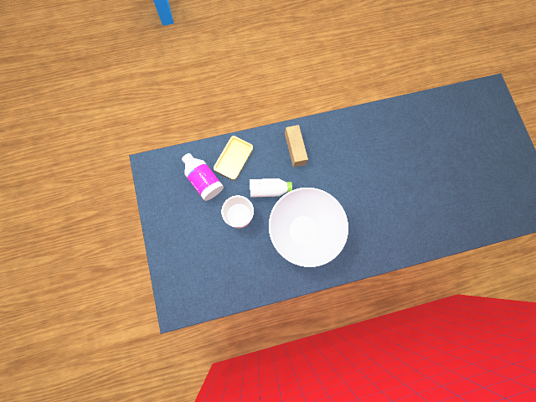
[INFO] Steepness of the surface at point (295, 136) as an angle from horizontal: 0°
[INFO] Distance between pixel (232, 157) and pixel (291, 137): 182 mm
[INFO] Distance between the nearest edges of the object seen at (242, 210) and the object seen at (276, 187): 19 mm
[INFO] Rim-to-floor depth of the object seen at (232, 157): 10 mm
